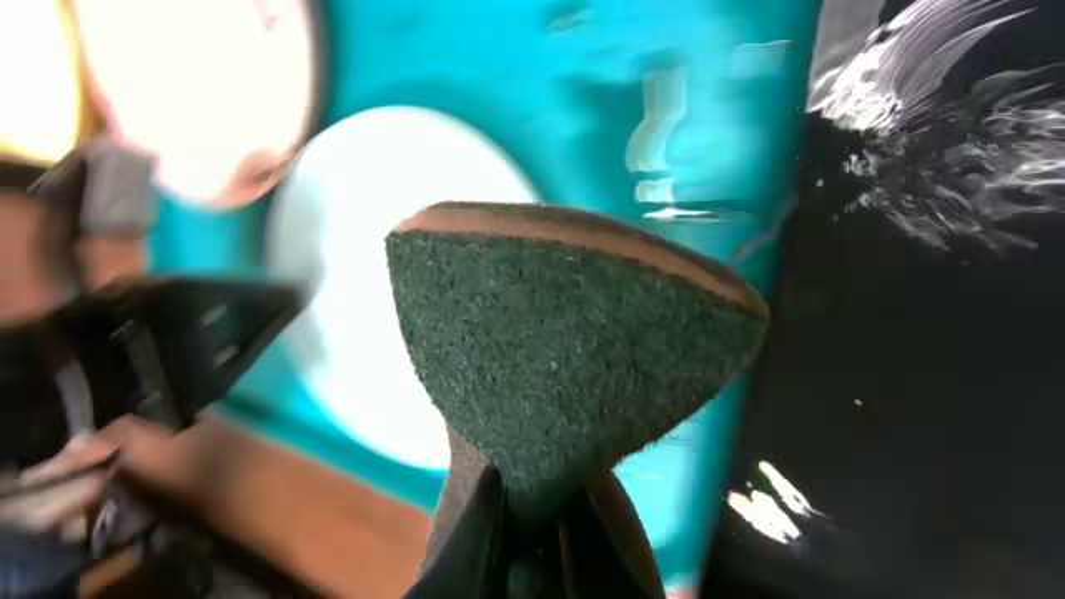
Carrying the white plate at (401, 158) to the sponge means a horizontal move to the right in the frame.
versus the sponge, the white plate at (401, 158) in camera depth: farther
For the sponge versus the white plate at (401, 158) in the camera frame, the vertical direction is down.
